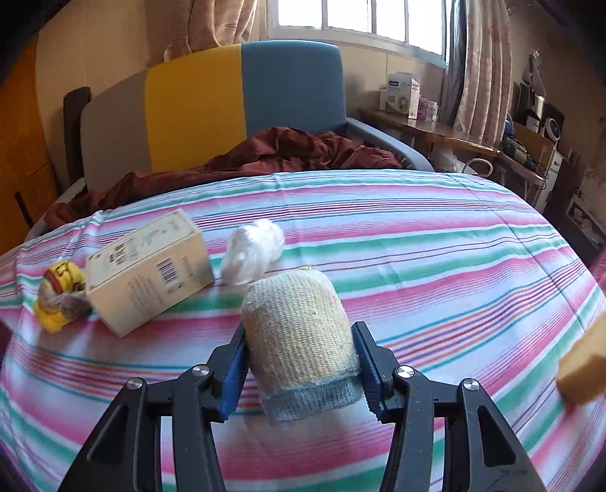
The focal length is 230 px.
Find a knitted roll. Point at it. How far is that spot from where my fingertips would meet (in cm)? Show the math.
Where the fingertips would meet: pixel (303, 329), depth ≈ 12.9 cm
Knitted roll: pixel (299, 337), depth ≈ 9.0 cm
Forward = object depth - fingertip depth = 9.0 - 12.9 = -3.9 cm
Right of the fingertips ≈ -0.2 cm
Down from the fingertips ≈ -0.7 cm
Straight-line distance = sqrt(forward^2 + right^2 + down^2) = sqrt((-3.9)^2 + (-0.2)^2 + (-0.7)^2) = 4.0 cm
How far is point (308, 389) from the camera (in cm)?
8.0
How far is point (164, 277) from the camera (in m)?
0.143
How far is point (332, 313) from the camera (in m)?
0.101
